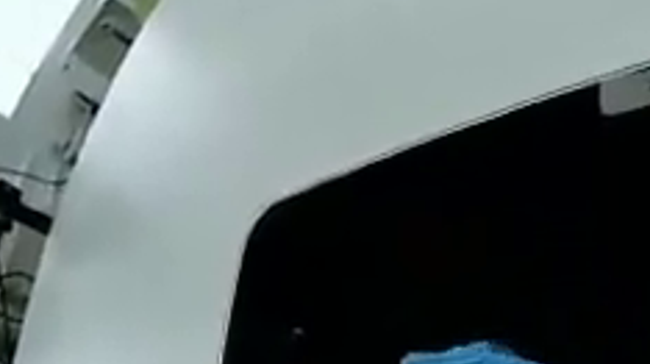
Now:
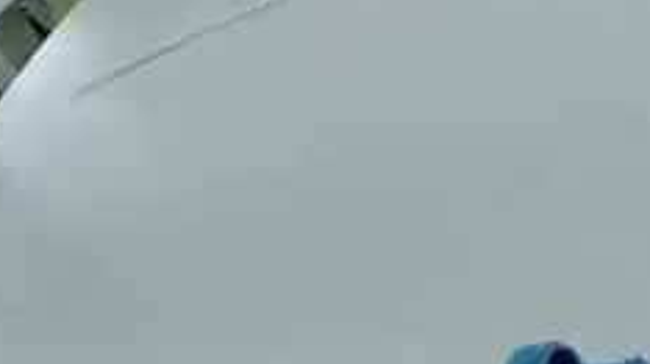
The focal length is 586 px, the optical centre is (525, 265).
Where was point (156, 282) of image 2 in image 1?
[417, 31]
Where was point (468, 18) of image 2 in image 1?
out of view
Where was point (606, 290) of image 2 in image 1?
out of view
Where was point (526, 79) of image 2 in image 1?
out of view
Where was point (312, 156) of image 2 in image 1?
out of view
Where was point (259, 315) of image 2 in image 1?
out of view
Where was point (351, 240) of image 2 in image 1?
out of view
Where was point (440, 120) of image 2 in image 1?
out of view
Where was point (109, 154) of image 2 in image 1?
out of view
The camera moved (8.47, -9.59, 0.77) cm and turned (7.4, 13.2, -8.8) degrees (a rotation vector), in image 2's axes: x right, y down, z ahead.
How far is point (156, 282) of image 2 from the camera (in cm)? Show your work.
Match in image 1: (417, 31)
Lens distortion: too large to triangulate
Depth by eye ~ 24.4 cm
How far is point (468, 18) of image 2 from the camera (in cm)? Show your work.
Match in image 1: out of view, so can't triangulate
Depth by eye ~ 29.6 cm
